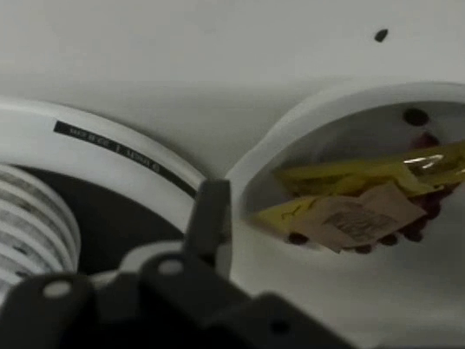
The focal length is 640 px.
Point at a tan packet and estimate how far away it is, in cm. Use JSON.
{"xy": [344, 222], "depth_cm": 28.0}
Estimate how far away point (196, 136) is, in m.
0.276
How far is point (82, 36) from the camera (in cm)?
24.3
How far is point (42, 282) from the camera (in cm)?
10.6
